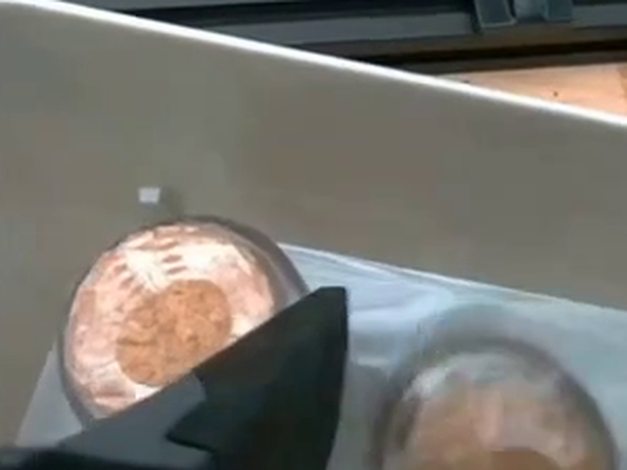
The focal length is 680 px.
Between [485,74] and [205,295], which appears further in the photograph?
[485,74]

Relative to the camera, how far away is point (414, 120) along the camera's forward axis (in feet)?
0.345

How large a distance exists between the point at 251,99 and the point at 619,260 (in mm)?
77

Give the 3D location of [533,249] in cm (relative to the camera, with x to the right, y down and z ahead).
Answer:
(4.4, 0.3, 13.0)

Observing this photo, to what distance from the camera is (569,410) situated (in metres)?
0.109

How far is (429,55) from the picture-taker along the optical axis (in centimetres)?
17.6

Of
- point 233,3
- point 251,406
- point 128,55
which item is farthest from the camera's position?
point 233,3

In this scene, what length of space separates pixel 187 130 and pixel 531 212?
62mm

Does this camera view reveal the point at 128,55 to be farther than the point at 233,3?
No

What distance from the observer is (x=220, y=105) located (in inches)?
4.36

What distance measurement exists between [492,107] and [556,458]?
0.057 metres

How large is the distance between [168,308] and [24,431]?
7.0cm

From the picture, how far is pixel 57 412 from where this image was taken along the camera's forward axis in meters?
0.160

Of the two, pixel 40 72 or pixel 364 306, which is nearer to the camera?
pixel 40 72

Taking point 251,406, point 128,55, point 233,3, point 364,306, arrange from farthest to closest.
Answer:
point 233,3, point 364,306, point 128,55, point 251,406

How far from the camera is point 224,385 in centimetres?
7.4

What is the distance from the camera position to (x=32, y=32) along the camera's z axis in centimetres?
10.6

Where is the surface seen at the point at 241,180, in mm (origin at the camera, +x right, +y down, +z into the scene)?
(-13, -10, 129)

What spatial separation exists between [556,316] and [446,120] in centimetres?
6.5

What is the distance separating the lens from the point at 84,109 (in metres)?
0.118

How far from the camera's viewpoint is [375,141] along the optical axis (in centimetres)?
11.2

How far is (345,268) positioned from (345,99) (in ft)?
0.170

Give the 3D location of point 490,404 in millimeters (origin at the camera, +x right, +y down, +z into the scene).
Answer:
(29, 28, 110)
